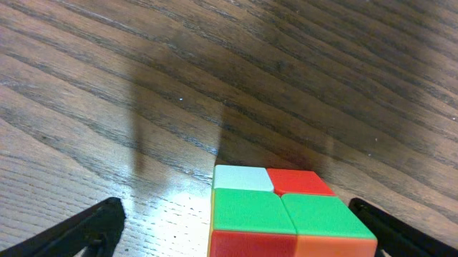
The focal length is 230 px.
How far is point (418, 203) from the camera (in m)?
0.121
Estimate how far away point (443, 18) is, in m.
0.102
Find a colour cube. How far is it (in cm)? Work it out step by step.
Pixel: (282, 217)
Edges: (211, 210), (350, 210)
Size in the image = 350 - 211 = 139 px
True size ≈ 4.7 cm
Distance from the camera = focal length × true size / size in the image = 230 × 4.7 / 139 = 7.8 cm
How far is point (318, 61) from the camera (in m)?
0.104
